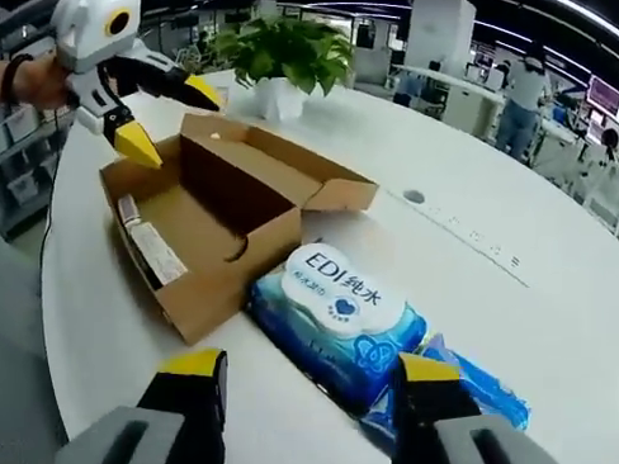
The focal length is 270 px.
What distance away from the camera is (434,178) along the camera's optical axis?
20.00 inches

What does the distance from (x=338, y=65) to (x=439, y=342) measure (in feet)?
2.034

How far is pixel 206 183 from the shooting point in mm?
377

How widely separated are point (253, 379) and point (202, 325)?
0.068 metres

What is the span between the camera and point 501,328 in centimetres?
25.0

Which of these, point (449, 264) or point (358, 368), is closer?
point (358, 368)

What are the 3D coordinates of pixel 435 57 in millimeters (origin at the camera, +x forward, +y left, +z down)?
(3865, -2396, -3302)

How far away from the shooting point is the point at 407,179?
1.610 ft

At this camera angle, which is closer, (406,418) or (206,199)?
(406,418)

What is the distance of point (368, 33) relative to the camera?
4.550 meters

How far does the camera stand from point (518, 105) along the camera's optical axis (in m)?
1.686

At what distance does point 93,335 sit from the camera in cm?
20.9

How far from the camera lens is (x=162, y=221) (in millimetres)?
352

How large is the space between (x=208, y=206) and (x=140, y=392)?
10.98 inches

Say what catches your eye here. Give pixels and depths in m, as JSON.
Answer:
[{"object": "potted green plant", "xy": [286, 55], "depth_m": 0.540}, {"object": "brown cardboard shoe box", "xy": [208, 235], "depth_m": 0.338}]

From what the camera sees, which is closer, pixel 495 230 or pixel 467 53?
pixel 495 230

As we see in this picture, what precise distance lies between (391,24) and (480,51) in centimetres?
206.1

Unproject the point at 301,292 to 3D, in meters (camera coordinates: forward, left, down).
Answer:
(0.209, 0.006, 0.048)
